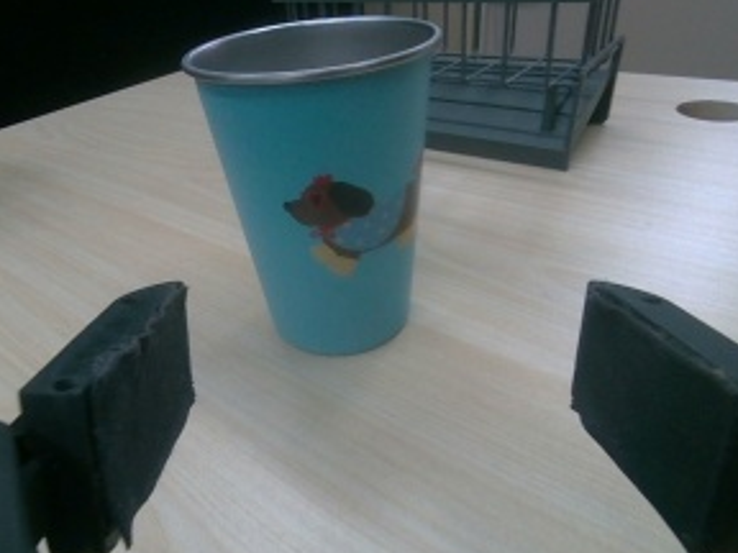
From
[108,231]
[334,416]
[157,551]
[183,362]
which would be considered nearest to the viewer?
[183,362]

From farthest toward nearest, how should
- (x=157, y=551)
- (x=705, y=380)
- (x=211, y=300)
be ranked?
(x=211, y=300) → (x=157, y=551) → (x=705, y=380)

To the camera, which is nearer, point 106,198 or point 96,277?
point 96,277

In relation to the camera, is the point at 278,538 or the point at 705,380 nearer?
the point at 705,380

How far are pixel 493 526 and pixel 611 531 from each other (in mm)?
32

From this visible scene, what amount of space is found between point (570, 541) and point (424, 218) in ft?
0.631

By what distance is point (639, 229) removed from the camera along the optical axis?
29.2 centimetres

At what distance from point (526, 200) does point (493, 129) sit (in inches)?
2.97

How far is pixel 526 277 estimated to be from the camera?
26.3 centimetres

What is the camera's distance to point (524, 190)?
1.100 ft

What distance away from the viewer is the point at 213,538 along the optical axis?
0.161m

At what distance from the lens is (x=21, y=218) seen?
0.348 m

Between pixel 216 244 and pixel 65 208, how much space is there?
13.0cm

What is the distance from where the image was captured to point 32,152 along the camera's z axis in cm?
45.3

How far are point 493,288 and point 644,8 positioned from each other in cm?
156.7

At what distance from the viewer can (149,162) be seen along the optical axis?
416mm

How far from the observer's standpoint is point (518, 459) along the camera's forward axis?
0.180 metres

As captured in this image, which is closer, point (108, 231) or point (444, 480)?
point (444, 480)

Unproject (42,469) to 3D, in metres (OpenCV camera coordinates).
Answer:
(-0.038, 0.022, 0.062)

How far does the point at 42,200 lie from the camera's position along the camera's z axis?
370mm

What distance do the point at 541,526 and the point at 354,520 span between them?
0.053m

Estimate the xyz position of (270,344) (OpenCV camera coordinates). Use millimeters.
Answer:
(-42, 29, 234)

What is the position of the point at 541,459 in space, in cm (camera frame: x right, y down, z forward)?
(5.4, 5.8, 18.0)
